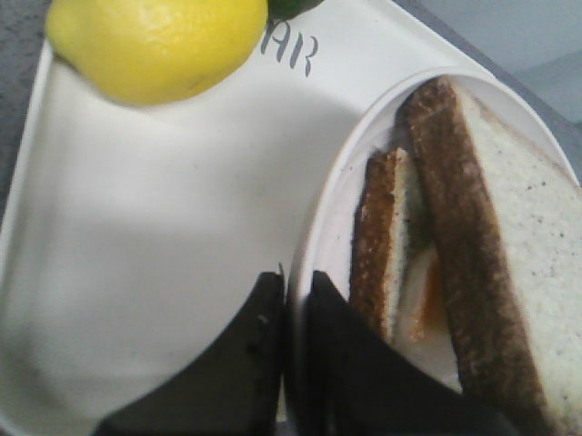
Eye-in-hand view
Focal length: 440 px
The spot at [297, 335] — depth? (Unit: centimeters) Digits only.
10.8
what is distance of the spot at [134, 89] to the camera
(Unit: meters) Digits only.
0.171
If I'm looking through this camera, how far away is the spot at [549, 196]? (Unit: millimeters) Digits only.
174
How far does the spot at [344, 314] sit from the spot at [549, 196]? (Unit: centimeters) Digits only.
12.2
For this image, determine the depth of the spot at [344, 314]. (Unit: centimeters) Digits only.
9.4
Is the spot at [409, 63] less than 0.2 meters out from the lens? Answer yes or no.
no
